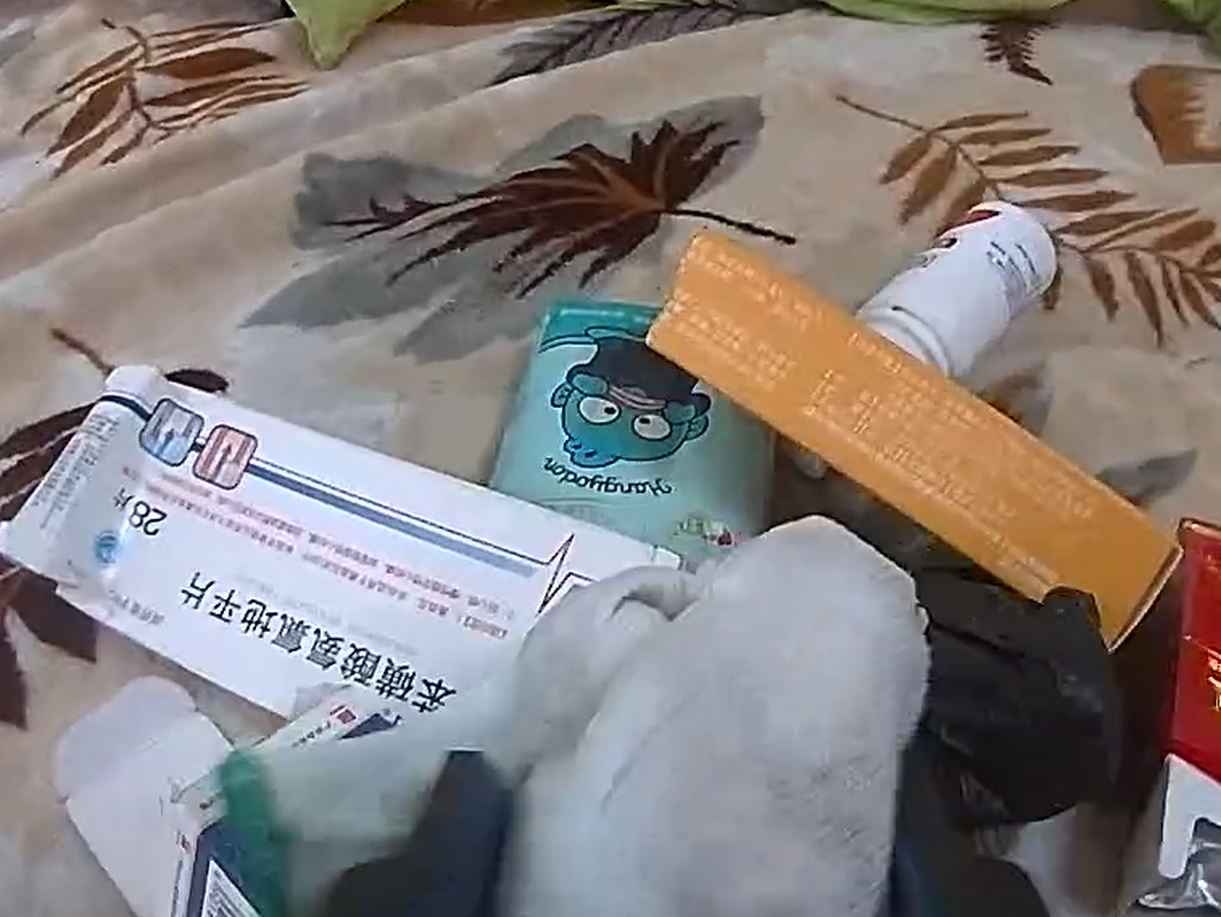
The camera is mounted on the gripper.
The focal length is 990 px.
The orange carton at column 773, row 347 has a depth from the camera of 16.9cm.
The span of the orange carton at column 773, row 347 from edge to edge is 2.4cm.
From one end to the other, the orange carton at column 773, row 347 is roughly 10.1cm.
